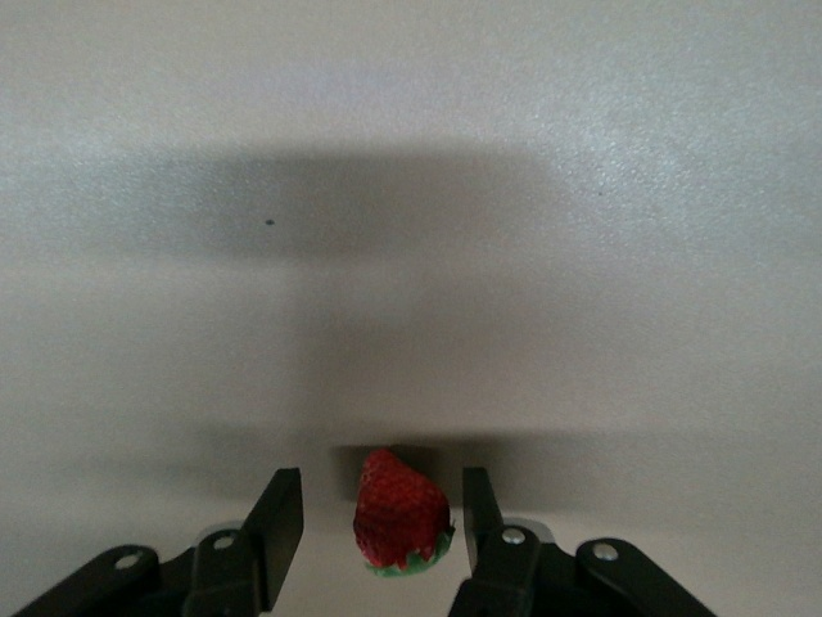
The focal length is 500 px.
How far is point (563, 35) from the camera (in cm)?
12.6
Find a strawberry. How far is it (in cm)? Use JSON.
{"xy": [401, 513], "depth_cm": 14.7}
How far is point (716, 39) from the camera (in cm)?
12.4
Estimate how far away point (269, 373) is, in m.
0.16
